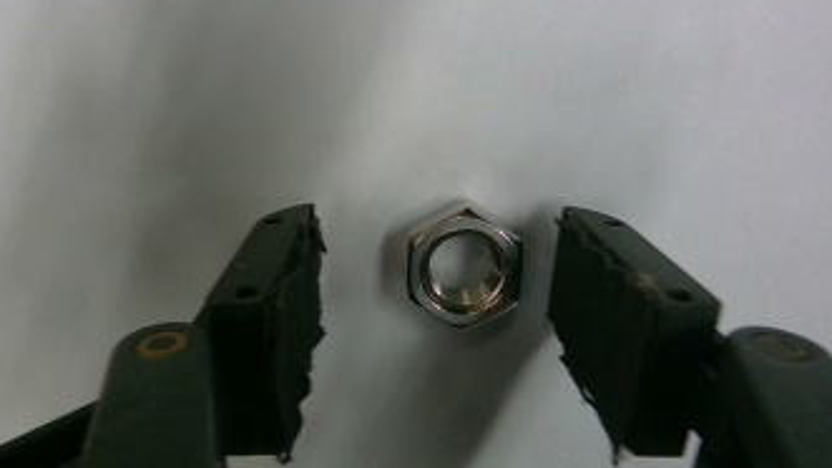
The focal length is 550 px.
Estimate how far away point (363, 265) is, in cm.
11.3
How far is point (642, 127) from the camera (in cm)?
10.5
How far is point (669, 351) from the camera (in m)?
0.066
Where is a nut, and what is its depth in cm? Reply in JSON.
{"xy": [466, 303], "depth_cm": 10.7}
